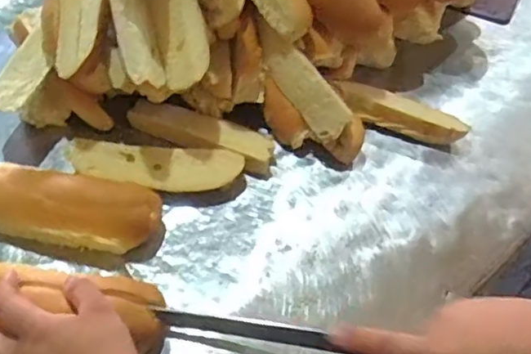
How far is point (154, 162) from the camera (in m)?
0.510
